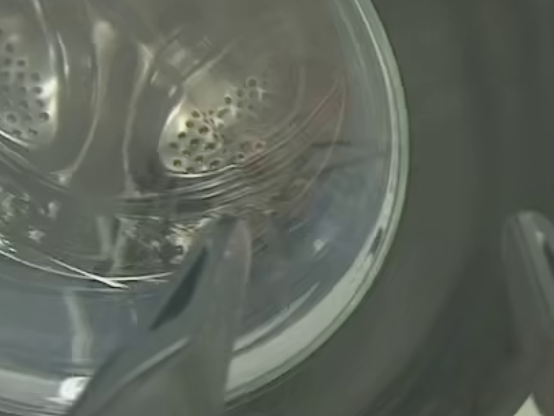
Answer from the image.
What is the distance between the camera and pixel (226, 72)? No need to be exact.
36 cm.
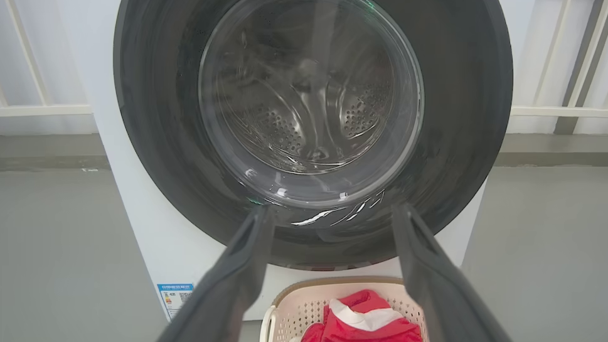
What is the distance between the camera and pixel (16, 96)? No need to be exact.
141 cm.
